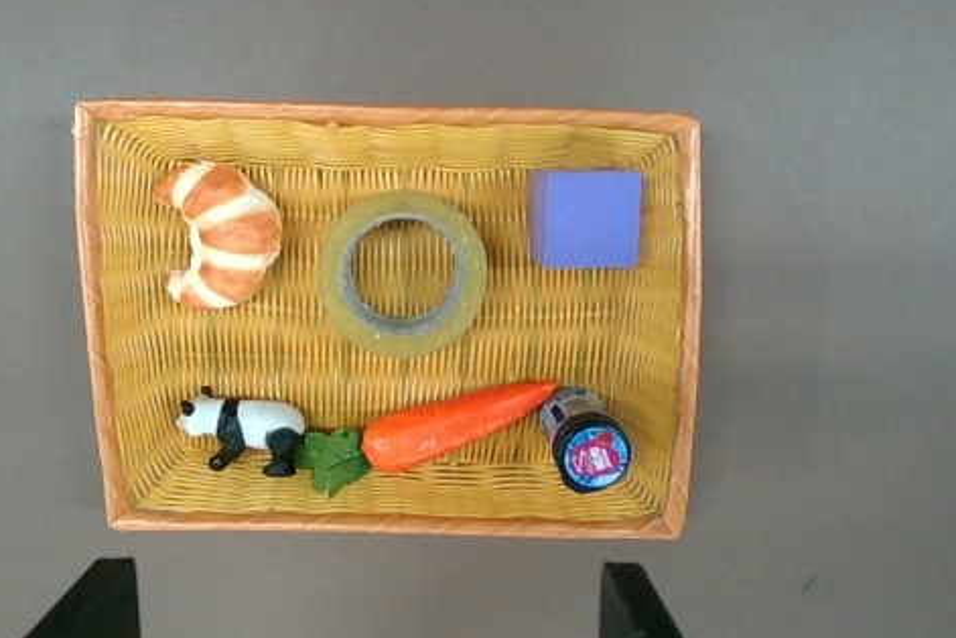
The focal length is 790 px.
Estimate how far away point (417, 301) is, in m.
0.57
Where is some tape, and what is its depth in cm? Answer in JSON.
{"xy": [404, 273], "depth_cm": 57.0}
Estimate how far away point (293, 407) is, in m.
0.58
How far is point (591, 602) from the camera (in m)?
0.62
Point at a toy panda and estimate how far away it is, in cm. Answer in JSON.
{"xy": [242, 423], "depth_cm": 55.5}
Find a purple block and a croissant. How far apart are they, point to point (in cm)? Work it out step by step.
Purple block: pixel (587, 218), depth ≈ 50.1 cm
Croissant: pixel (224, 232), depth ≈ 51.0 cm
Gap across the image ≈ 23.4 cm
Depth gap = 51.0 - 50.1 = 0.9 cm
Distance = sqrt(gap across the image^2 + depth gap^2) = sqrt(23.4^2 + 0.9^2) = 23.4 cm
